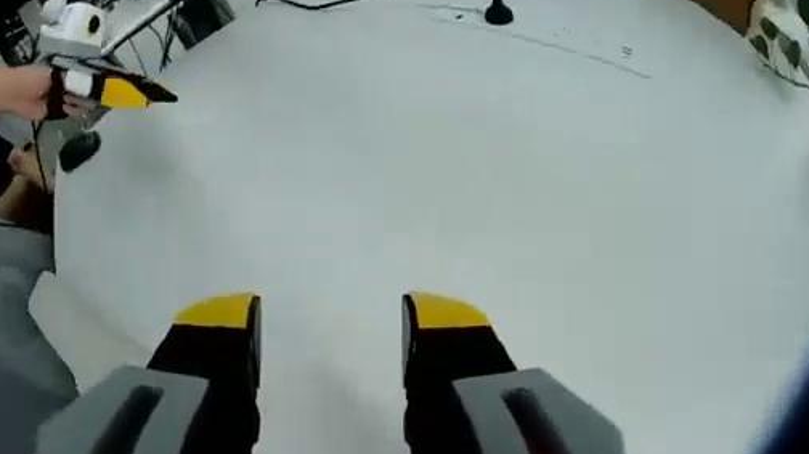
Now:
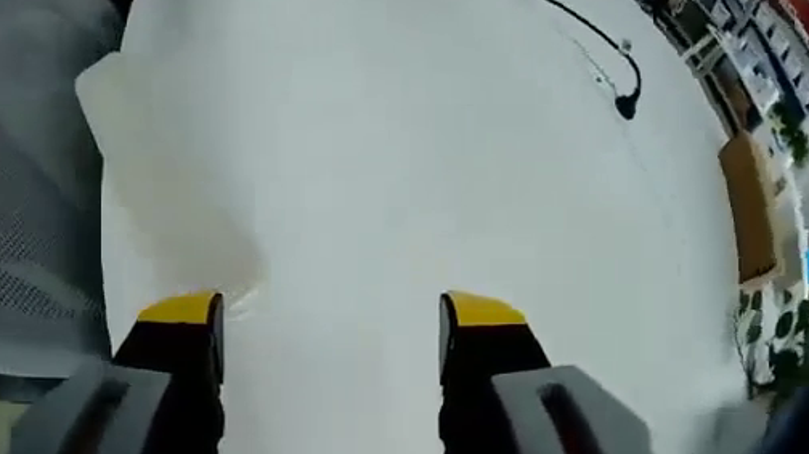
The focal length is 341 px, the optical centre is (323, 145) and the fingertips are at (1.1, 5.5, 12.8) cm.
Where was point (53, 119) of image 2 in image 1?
[37, 348]
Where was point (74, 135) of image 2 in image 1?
[49, 353]
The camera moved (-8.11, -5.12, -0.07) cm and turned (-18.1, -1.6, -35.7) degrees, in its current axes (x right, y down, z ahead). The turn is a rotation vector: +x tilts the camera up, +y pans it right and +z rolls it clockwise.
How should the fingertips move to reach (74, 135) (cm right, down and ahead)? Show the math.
Match in image 1: (49, 353)
Lens distortion: too large to triangulate
Depth by eye ~ 23.8 cm
Right of the camera ~ -21.7 cm
Down from the camera ~ -0.9 cm
Offset = (right, down, depth) - fingertips = (-21.7, -0.9, 23.8) - (1.1, 5.5, 12.8) = (-22.8, -6.4, 11.0) cm
Between the fingers? no
